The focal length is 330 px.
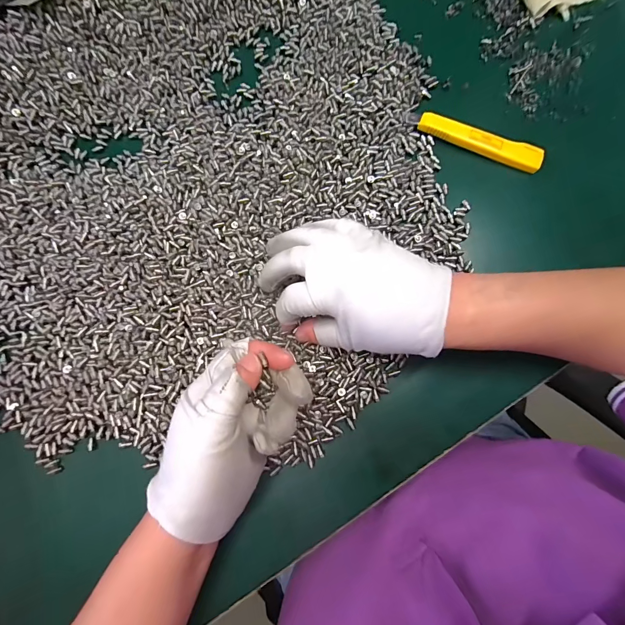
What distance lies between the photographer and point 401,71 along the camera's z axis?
1.061 ft

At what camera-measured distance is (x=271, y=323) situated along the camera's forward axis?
0.908 ft

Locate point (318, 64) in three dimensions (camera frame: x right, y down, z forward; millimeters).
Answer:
(6, -243, 327)

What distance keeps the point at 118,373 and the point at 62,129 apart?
0.805 ft

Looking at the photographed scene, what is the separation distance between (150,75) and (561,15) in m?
0.418

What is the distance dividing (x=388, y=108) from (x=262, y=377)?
0.278m

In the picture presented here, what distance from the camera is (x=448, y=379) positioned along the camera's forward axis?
26.7cm

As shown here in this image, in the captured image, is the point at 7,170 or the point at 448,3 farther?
the point at 448,3

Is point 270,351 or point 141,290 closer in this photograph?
point 270,351

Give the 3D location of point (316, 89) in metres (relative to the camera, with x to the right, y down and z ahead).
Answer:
(0.004, -0.214, 0.321)

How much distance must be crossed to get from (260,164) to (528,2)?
1.062 feet

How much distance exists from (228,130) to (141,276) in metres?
0.159

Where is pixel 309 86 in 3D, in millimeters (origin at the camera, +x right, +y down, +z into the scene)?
(-3, -217, 320)

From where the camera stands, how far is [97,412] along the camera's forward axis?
0.267 meters

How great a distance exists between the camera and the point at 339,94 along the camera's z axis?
322 mm

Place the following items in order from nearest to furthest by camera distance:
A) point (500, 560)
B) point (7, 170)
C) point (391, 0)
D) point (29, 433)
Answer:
1. point (500, 560)
2. point (29, 433)
3. point (7, 170)
4. point (391, 0)

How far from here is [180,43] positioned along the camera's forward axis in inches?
12.95

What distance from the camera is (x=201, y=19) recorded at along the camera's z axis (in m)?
0.329

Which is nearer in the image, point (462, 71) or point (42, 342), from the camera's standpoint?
point (42, 342)

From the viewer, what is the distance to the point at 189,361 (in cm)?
27.0

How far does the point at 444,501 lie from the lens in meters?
0.247

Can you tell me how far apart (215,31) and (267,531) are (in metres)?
0.457

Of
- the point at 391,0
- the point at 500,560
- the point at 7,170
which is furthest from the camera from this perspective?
the point at 391,0
